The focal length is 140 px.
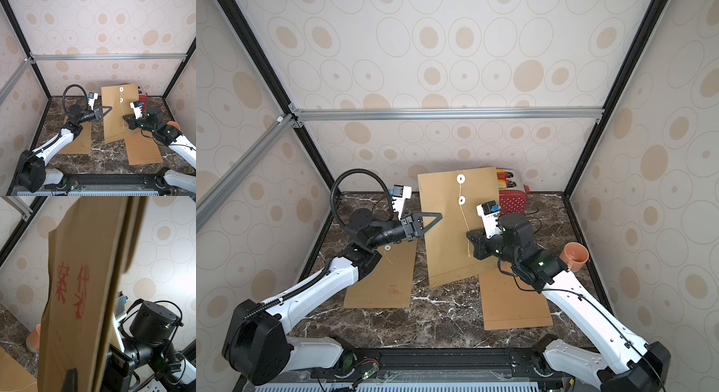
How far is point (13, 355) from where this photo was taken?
479 mm

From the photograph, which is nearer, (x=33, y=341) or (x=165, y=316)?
(x=165, y=316)

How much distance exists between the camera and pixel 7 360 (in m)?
0.440

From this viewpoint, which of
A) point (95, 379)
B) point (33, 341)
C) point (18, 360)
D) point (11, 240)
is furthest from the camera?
point (11, 240)

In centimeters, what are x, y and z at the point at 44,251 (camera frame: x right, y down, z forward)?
(-28.6, -20.8, 68.8)

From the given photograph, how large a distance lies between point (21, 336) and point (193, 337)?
2.752 feet

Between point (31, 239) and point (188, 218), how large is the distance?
2.463 ft

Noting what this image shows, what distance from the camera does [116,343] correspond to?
21.8 centimetres

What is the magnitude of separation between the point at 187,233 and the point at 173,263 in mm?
132

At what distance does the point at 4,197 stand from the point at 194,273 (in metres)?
0.883

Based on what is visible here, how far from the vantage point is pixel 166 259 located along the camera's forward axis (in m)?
0.710

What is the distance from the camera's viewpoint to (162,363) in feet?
0.929

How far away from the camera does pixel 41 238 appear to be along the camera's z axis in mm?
682

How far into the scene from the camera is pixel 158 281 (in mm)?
720

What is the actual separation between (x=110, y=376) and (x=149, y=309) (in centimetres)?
12.6

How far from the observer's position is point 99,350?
2.75 inches

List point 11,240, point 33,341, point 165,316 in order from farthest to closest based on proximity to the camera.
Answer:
point 11,240
point 33,341
point 165,316

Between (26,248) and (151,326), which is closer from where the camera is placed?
(151,326)

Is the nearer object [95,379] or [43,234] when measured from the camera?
[95,379]

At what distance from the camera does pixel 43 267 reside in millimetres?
696

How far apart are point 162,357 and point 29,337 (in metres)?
0.516

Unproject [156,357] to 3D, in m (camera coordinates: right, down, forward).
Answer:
(0.112, 0.119, 0.288)

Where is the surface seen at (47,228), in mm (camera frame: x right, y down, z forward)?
(-262, -317, 679)
